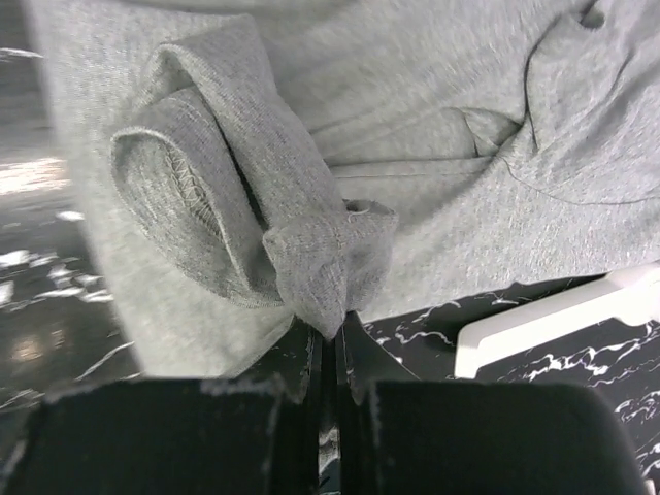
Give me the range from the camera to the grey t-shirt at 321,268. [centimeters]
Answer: Approx. 11cm
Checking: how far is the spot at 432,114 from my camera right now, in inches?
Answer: Approx. 9in
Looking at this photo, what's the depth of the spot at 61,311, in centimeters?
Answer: Approx. 21cm
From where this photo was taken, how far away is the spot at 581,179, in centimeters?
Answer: Approx. 28cm
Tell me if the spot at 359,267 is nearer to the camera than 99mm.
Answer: Nope
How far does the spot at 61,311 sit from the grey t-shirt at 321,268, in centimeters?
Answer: Approx. 17cm
